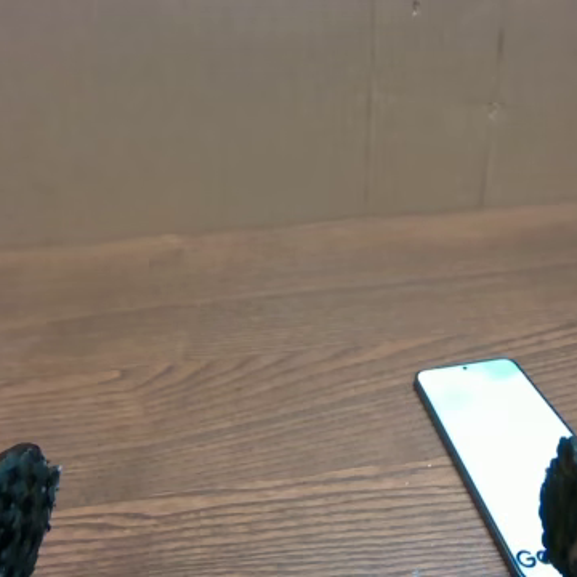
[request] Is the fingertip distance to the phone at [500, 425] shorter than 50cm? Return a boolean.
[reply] True
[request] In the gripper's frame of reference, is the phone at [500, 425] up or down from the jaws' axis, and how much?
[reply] 14.5cm down
